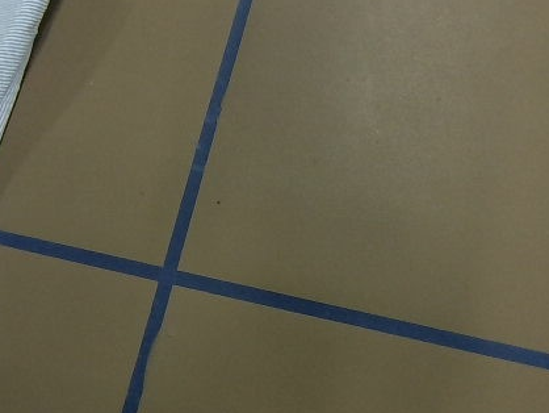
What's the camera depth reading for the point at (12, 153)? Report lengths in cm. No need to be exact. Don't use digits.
Forty-four centimetres
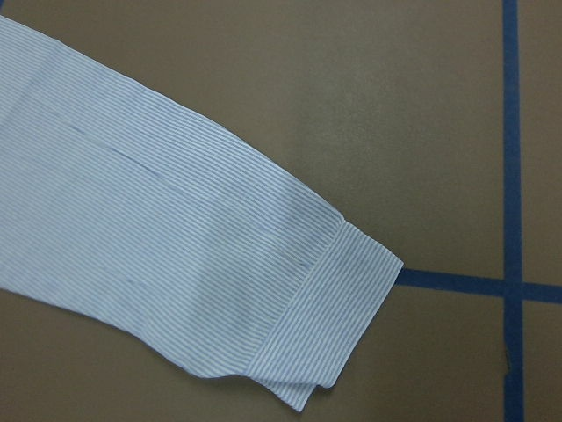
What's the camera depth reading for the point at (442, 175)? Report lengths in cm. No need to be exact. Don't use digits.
Twenty-five centimetres
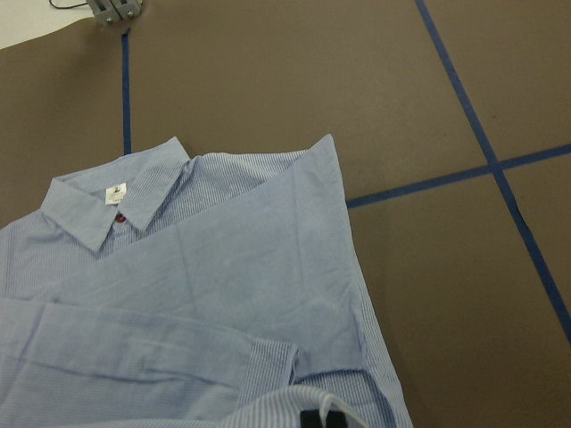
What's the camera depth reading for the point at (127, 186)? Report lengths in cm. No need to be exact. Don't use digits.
Forty-nine centimetres
